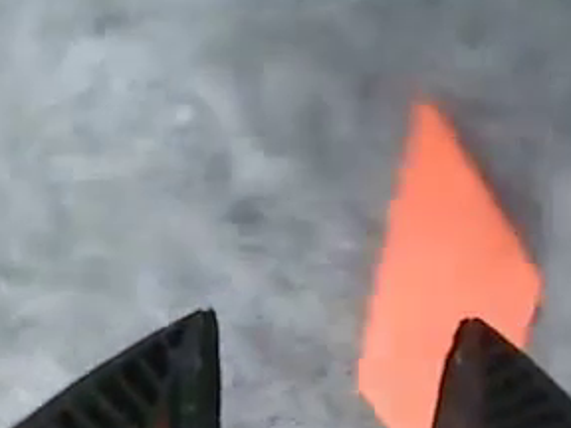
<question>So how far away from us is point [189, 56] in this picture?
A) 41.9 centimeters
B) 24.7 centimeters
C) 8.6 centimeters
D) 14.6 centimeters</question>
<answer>D</answer>
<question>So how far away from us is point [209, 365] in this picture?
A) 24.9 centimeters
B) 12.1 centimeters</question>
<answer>B</answer>
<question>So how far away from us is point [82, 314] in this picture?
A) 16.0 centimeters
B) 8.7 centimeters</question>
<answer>A</answer>
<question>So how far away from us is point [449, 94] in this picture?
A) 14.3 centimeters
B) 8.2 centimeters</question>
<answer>A</answer>
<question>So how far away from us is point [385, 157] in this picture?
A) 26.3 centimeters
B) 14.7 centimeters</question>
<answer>B</answer>
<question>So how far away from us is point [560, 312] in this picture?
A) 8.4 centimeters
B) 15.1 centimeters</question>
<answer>B</answer>
